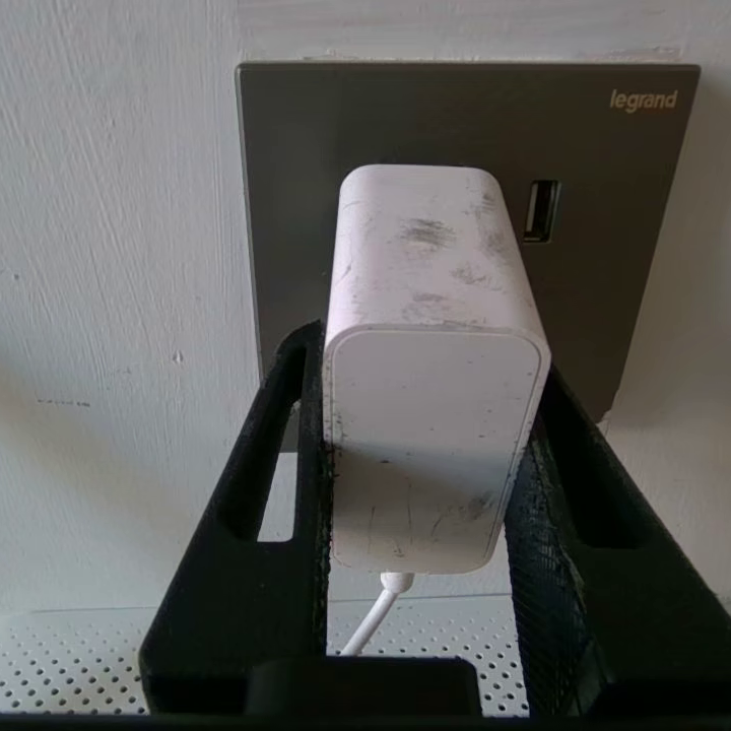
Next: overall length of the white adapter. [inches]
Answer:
2.9 in
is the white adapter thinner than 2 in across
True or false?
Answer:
true
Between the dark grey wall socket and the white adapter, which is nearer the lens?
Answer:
the white adapter
